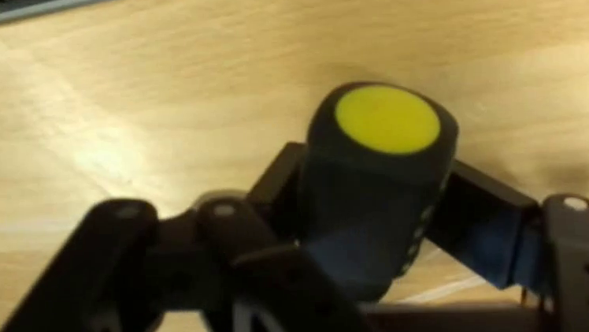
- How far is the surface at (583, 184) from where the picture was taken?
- 15.3 centimeters
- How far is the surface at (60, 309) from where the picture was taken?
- 8.9 centimeters
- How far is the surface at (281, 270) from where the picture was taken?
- 9.3 centimeters
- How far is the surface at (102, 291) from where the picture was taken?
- 9.4 centimeters
